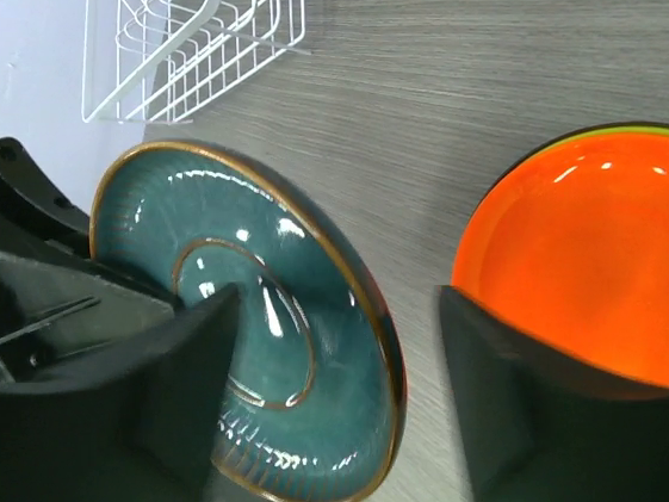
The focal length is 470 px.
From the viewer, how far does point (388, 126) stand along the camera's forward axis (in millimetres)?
342

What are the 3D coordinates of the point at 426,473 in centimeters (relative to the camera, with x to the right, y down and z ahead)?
(6.0, 14.6, 30.8)

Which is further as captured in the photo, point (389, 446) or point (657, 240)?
point (657, 240)

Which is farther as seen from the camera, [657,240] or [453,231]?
[453,231]

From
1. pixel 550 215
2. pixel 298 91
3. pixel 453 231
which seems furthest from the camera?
pixel 298 91

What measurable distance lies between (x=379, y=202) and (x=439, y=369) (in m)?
0.12

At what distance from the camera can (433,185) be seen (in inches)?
12.25

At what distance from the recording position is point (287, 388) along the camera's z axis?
0.17m

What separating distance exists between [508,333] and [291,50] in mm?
391

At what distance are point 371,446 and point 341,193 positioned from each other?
0.26 metres

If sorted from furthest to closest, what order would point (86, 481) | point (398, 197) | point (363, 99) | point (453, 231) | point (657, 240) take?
point (363, 99) → point (398, 197) → point (453, 231) → point (657, 240) → point (86, 481)

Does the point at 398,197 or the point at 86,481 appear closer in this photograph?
the point at 86,481

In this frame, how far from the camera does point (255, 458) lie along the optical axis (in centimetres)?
17.9

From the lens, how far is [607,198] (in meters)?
0.22

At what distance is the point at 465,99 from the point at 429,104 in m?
0.03

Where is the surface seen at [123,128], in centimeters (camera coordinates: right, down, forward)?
(-32.0, -18.7, 70.8)

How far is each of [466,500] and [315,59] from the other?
1.176 ft

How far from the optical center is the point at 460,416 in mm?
118

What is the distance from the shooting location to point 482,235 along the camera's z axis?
0.836 feet

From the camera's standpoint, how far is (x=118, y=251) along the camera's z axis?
0.615 feet

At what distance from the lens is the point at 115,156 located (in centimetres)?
71.5

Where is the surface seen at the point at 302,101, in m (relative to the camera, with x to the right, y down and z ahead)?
(-0.029, -0.135, 0.419)

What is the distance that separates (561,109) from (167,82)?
557mm
